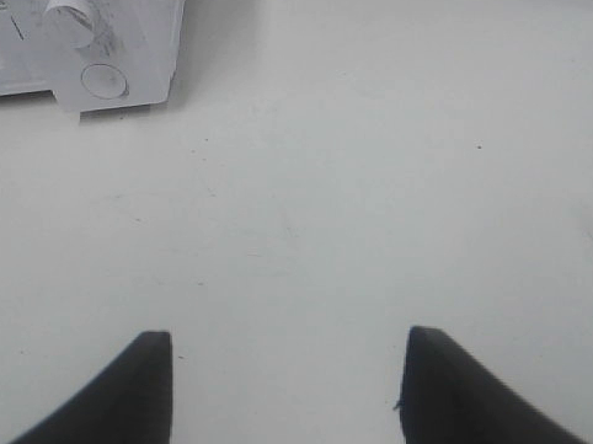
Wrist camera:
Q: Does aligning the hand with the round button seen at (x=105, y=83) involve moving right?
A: no
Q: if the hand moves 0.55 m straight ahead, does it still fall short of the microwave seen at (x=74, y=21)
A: no
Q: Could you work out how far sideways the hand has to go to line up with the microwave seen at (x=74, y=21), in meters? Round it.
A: left: 0.14 m
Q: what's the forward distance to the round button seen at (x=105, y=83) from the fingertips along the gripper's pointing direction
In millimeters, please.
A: 416 mm
